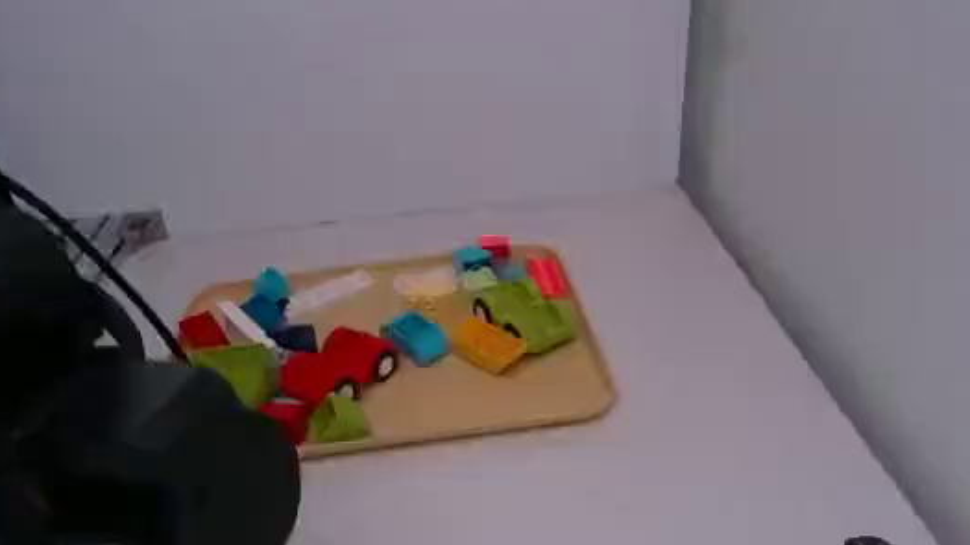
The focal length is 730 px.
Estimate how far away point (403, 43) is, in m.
0.776
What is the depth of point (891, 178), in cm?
50.9
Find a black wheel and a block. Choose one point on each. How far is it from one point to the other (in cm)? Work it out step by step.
Black wheel: at (385, 368), depth ~ 61.6 cm
Block: at (340, 420), depth ~ 54.4 cm
Gap across the image ~ 4.1 cm
Depth gap = 61.6 - 54.4 = 7.2 cm
Distance = sqrt(gap across the image**2 + depth gap**2) = sqrt(4.1**2 + 7.2**2) = 8.3 cm
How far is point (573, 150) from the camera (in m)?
0.863
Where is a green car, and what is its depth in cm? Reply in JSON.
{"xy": [512, 307], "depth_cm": 65.4}
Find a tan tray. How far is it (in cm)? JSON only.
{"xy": [451, 399], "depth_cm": 59.3}
